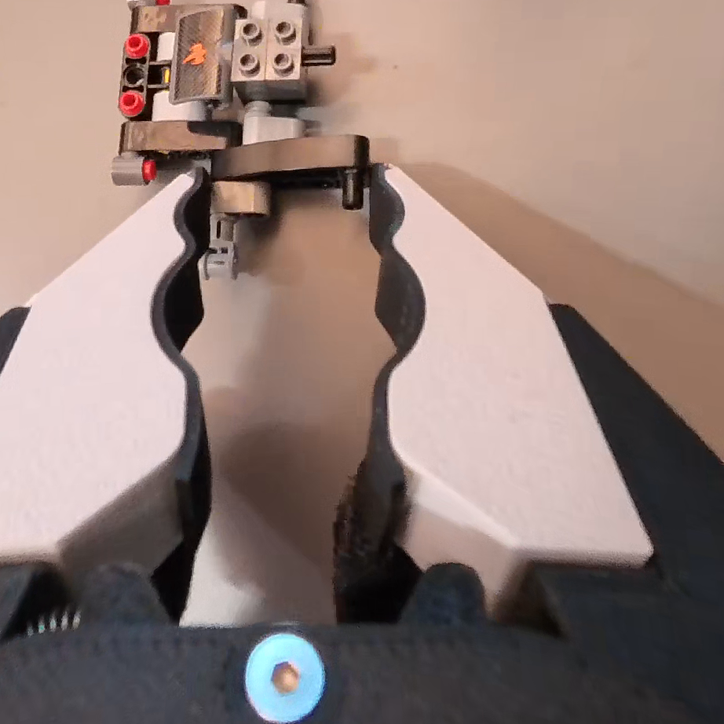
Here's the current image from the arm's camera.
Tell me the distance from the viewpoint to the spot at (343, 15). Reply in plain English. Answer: The distance between the lens and the spot at (343, 15) is 15.3 cm.
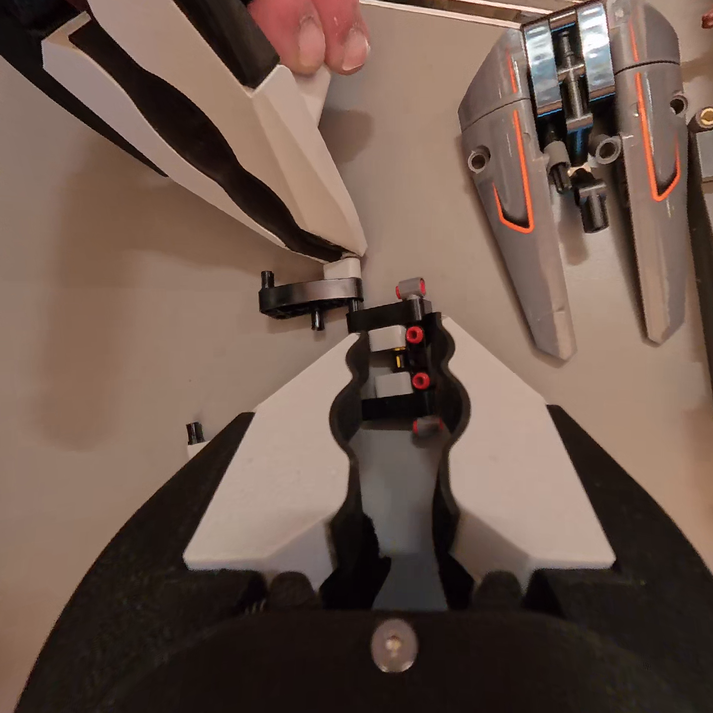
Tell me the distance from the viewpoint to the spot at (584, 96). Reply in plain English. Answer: The distance between the lens and the spot at (584, 96) is 12.4 cm.
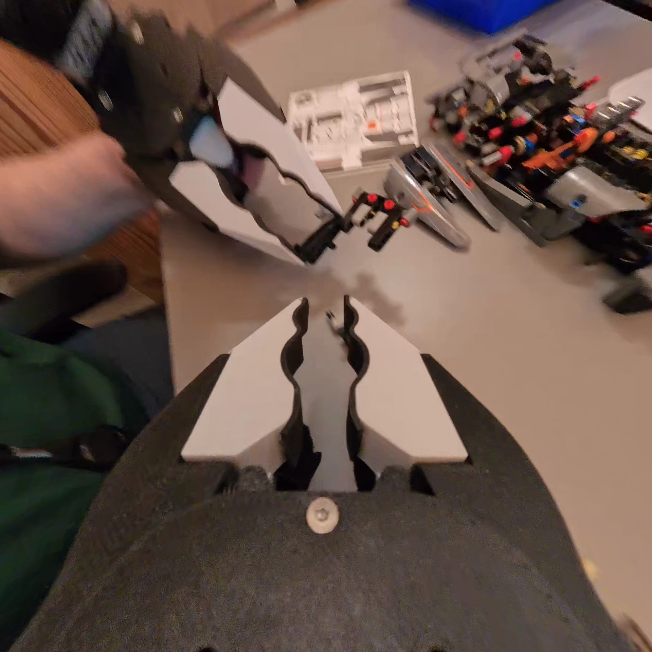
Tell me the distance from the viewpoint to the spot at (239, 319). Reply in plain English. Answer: The distance between the lens and the spot at (239, 319) is 24.3 cm.
